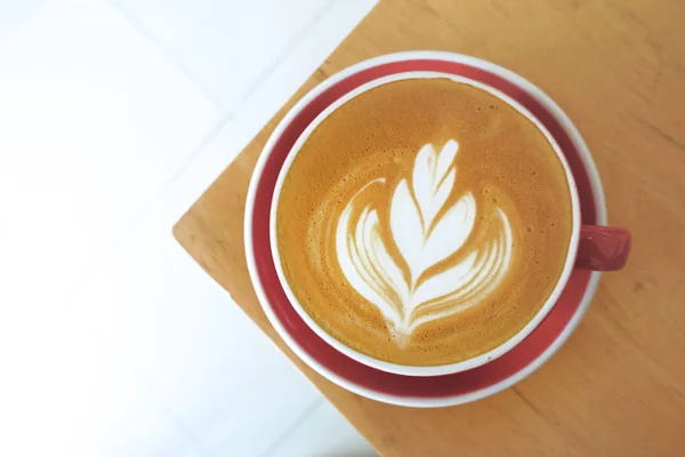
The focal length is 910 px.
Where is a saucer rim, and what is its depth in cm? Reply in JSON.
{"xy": [392, 397], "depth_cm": 36.9}
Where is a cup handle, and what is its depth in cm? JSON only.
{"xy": [602, 248], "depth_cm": 34.4}
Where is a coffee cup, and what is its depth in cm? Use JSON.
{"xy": [428, 223], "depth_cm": 35.5}
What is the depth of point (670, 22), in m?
0.393
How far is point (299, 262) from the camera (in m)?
0.358
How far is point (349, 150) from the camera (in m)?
0.358
